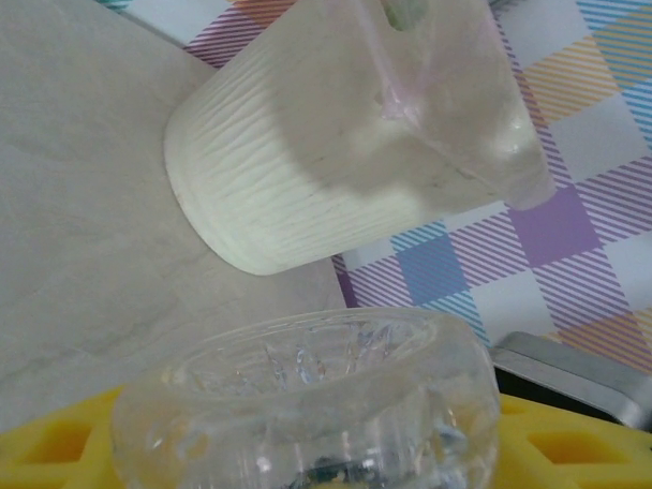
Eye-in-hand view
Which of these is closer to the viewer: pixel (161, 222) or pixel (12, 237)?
pixel (12, 237)
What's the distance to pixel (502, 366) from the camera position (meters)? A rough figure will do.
0.12
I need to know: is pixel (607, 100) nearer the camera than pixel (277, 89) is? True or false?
False.
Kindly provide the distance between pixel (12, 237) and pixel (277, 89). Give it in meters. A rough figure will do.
0.21
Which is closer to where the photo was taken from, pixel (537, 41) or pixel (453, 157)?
pixel (453, 157)
